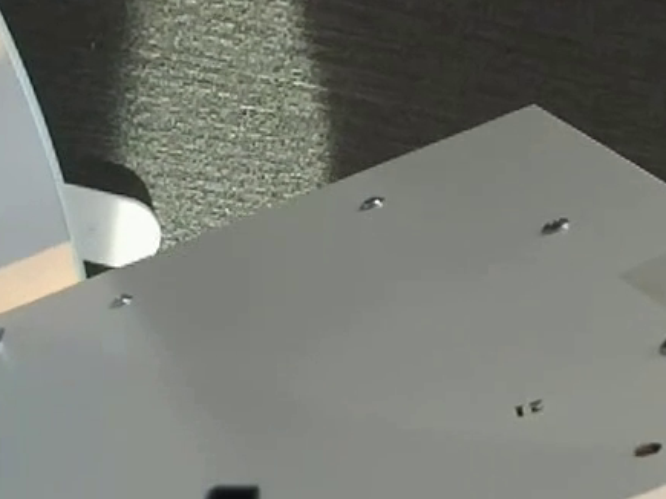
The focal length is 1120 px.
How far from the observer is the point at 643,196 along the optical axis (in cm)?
31.5

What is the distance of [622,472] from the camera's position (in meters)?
0.190

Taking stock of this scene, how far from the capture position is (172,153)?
4.131ft

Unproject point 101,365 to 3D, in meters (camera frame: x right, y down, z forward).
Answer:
(-0.072, 0.037, 0.352)

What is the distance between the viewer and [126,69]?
1.232 m

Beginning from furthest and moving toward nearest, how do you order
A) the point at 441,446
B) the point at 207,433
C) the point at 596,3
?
the point at 596,3 → the point at 207,433 → the point at 441,446

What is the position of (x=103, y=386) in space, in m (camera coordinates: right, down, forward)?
(-0.068, 0.041, 0.331)

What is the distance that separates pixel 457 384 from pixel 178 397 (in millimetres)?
89

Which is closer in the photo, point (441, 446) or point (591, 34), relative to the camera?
point (441, 446)

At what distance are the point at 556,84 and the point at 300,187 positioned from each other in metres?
0.306

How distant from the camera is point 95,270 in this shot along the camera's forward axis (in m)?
1.275

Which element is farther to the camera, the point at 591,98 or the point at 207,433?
the point at 591,98

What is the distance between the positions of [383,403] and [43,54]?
1047 mm

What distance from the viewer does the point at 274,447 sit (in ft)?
0.815

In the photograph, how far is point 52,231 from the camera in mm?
525

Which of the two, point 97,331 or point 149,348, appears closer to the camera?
point 149,348

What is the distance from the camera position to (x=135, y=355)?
34.8 centimetres

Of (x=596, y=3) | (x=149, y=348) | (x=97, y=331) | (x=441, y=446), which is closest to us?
(x=441, y=446)

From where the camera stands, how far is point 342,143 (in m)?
1.271

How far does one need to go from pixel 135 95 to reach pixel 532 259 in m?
0.991

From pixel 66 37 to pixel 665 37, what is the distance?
25.56 inches

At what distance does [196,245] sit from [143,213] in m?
0.831

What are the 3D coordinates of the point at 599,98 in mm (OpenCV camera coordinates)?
(299, -167, 1281)
